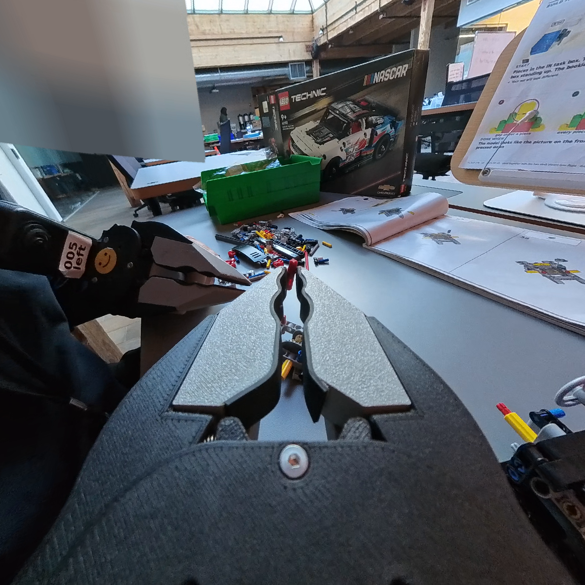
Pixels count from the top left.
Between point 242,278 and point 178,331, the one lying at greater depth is point 178,331.
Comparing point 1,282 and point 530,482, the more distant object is point 1,282.
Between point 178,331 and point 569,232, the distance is 55.2 cm.
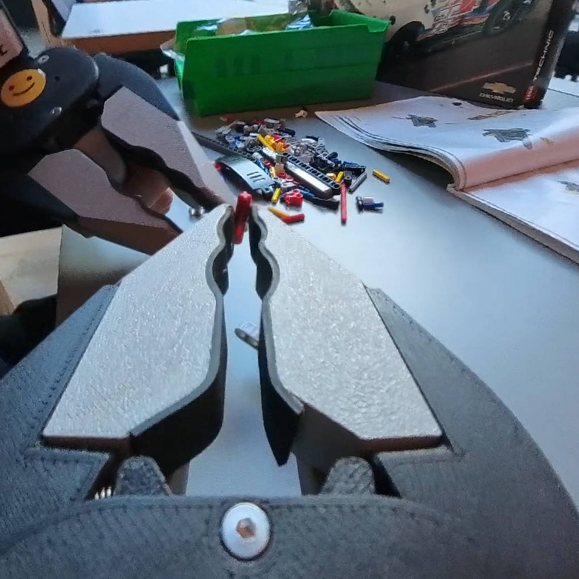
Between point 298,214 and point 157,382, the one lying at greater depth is point 298,214.
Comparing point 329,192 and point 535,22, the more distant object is point 535,22.
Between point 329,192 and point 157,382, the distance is 31.2 cm.
